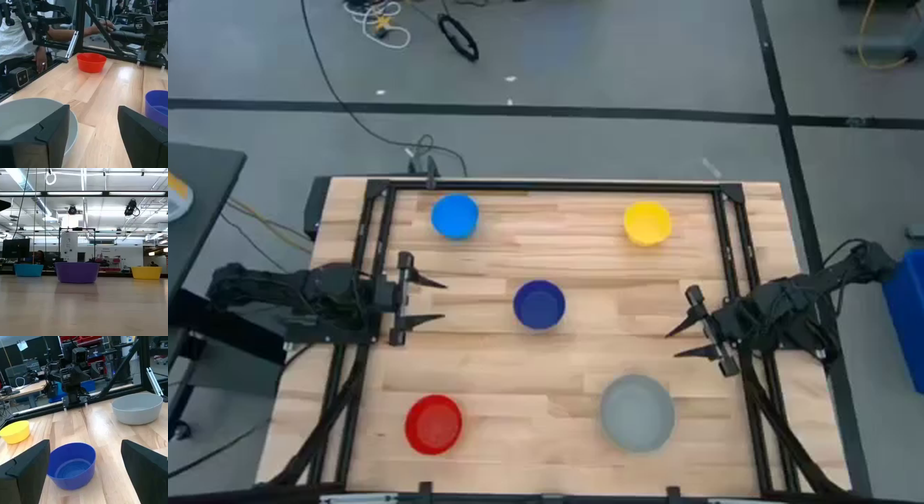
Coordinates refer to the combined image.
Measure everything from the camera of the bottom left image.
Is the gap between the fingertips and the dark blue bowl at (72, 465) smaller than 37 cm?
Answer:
yep
